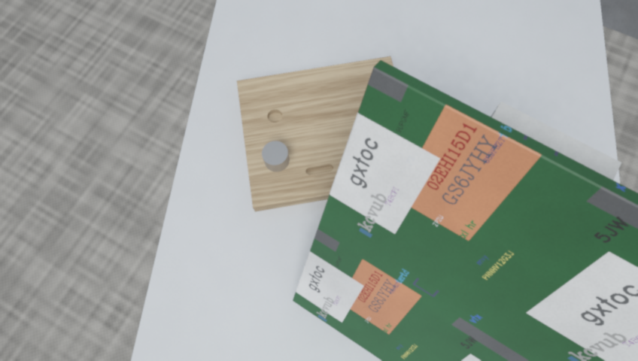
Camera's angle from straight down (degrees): 20°
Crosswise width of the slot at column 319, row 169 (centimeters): 0.5 centimeters
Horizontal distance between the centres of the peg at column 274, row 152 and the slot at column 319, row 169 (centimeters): 3.0 centimeters
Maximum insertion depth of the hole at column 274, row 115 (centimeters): 0.5 centimeters
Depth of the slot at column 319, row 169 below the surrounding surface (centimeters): 0.4 centimeters
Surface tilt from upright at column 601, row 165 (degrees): 90°
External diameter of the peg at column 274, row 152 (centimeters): 1.7 centimeters
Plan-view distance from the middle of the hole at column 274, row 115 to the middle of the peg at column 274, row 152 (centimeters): 3.4 centimeters
